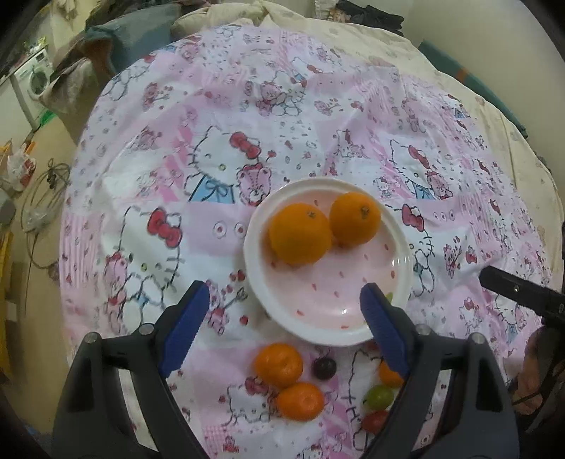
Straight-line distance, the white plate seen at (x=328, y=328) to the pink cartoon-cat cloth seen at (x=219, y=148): 25.4 centimeters.
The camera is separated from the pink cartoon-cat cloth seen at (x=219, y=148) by 27.1 centimeters.
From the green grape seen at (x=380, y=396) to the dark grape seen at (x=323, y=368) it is 7.4 centimeters.
